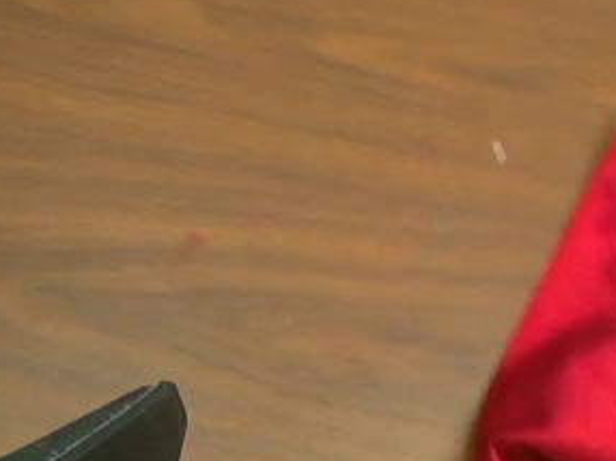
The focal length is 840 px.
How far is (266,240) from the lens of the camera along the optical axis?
43.8 cm

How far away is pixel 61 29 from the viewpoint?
1.554ft

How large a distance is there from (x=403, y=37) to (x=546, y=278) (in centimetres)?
16.3

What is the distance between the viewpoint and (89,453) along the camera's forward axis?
118 millimetres

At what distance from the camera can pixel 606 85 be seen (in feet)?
1.60

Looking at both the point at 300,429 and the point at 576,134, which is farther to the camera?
the point at 576,134

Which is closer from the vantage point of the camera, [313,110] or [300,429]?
[300,429]

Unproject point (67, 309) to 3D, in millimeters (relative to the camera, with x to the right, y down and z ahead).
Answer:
(-110, 37, 419)

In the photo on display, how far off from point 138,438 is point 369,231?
31.6 centimetres

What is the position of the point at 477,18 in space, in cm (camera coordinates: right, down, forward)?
(10.1, -12.7, 49.9)

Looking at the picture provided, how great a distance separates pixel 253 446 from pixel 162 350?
0.06m

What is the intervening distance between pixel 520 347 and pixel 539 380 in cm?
2.6

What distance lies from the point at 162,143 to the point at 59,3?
0.319 feet

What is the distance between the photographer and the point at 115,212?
17.24 inches

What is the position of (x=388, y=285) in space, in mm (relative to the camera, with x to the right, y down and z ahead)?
(42, 28, 433)

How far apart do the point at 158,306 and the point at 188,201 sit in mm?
57

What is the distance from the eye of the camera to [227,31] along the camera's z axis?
1.580 ft

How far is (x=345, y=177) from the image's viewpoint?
0.45 metres

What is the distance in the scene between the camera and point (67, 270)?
1.396ft

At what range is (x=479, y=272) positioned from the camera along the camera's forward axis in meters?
0.44

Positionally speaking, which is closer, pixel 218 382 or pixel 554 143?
pixel 218 382
